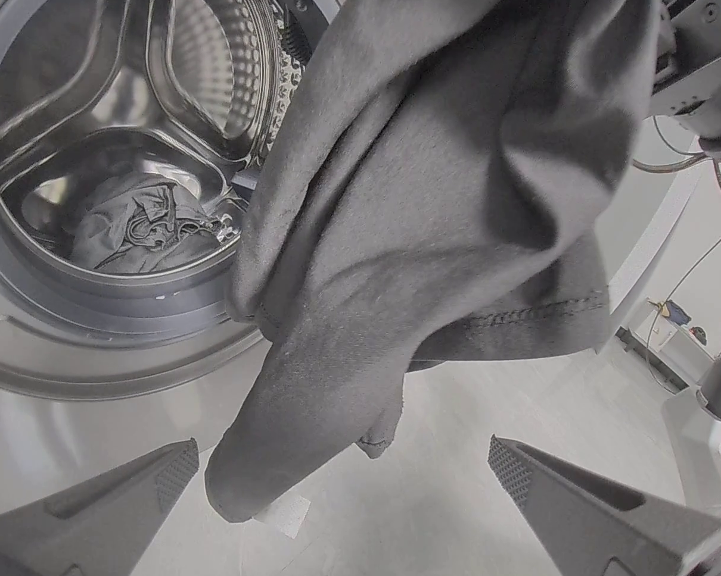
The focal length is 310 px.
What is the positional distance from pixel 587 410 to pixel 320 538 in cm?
122.1

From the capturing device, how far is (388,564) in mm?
414

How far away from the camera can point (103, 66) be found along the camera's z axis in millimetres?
267

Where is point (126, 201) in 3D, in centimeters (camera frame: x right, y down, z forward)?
(-31.4, -11.9, 34.3)

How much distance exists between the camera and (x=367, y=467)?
568 mm

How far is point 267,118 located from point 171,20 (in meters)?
0.23

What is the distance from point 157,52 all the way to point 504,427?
114.3cm

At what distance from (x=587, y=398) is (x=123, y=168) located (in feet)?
5.67

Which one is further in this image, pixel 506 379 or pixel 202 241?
pixel 506 379

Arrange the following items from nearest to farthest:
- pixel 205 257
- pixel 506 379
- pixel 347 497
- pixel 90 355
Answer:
pixel 90 355, pixel 205 257, pixel 347 497, pixel 506 379

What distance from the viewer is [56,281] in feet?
0.58

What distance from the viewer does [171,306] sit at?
27.4 cm

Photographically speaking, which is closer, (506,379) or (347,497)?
(347,497)

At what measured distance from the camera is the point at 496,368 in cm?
107.7

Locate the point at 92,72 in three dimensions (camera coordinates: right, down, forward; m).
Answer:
(-0.340, -0.283, 0.262)

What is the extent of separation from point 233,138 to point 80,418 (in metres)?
0.50

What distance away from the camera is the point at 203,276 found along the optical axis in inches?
12.94

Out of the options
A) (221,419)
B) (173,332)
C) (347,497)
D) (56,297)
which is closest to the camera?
(56,297)

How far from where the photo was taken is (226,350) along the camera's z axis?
0.34 m

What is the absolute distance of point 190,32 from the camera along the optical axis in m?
0.33

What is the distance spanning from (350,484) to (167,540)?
32.9 cm

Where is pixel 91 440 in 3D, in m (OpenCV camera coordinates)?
(-0.286, 0.167, 0.240)

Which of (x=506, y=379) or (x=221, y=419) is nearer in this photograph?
(x=221, y=419)
